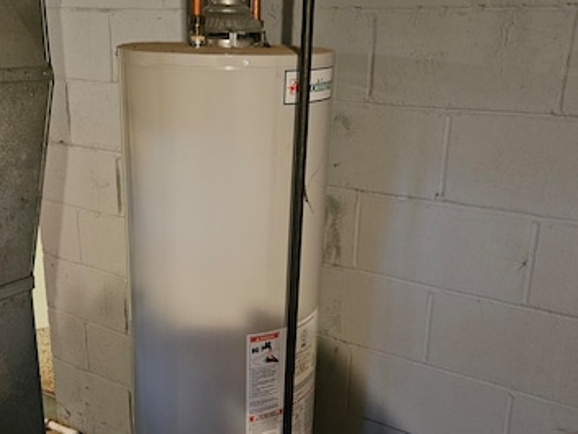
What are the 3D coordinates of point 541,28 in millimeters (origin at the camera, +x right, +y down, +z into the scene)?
(459, -343, 1311)

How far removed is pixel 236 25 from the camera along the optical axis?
1.22m

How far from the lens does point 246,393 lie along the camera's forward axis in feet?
4.33

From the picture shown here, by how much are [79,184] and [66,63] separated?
1.16ft

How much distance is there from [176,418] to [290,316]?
1.03 ft

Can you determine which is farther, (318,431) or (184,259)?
(318,431)

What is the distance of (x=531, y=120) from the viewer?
1.35 m

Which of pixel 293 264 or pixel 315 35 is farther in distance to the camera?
pixel 315 35

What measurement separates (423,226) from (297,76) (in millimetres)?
490

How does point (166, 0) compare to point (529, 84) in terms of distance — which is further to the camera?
point (166, 0)

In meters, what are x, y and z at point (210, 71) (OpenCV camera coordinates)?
(-0.13, -0.24, 1.14)

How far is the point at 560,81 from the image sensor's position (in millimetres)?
1313

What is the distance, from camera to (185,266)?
1251 millimetres

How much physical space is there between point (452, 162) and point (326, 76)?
0.35 metres

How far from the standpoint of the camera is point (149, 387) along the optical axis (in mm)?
1374

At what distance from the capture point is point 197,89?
1154mm

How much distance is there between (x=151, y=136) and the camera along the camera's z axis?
3.98 ft

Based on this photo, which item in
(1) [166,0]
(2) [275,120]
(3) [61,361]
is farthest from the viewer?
(3) [61,361]

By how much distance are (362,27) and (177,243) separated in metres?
0.61

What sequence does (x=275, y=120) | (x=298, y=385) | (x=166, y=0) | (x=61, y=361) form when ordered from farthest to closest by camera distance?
(x=61, y=361) > (x=166, y=0) > (x=298, y=385) > (x=275, y=120)

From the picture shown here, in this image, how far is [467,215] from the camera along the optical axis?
145cm

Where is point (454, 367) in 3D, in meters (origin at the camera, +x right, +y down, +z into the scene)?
(0.36, 0.34, 1.54)

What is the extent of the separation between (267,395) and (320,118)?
0.54 metres
